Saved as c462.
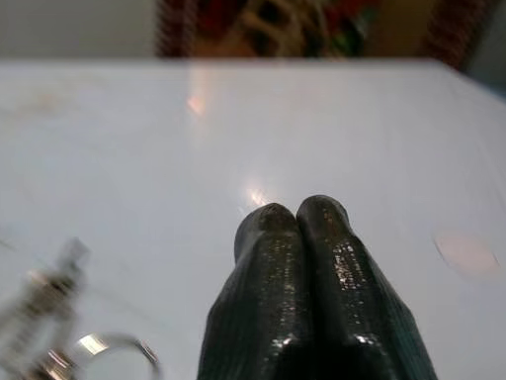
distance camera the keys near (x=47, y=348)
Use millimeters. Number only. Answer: 196
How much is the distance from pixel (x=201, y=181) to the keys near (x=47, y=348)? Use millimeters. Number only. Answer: 170
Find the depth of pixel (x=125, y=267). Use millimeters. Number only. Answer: 244
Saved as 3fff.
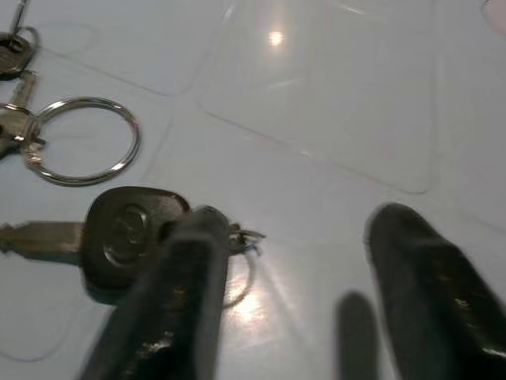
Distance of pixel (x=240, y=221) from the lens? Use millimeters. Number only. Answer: 141
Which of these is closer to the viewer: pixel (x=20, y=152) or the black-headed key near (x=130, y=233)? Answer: black-headed key near (x=130, y=233)
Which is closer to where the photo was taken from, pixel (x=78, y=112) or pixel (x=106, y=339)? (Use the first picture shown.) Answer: pixel (x=106, y=339)
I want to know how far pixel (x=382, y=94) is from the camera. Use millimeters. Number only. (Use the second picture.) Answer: 189
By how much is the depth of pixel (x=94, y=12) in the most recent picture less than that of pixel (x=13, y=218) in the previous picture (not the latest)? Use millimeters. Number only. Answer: 65
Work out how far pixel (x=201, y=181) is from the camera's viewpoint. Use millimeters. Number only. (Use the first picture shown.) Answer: 333
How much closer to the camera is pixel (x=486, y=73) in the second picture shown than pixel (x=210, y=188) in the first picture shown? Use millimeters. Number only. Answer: 120
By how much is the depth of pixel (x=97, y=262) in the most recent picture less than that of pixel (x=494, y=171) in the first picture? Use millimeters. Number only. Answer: 327
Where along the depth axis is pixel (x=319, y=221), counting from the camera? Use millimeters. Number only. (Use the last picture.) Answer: 145
